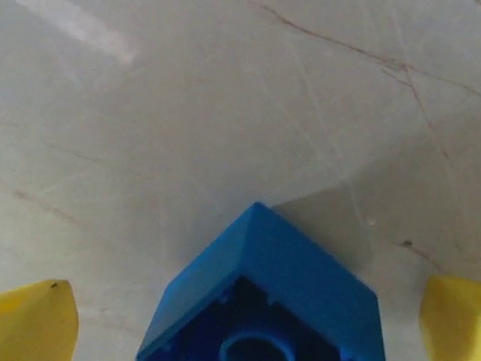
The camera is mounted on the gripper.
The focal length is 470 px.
distance, fingertips to the upside-down blue lego @ (269, 316):
1.2 centimetres
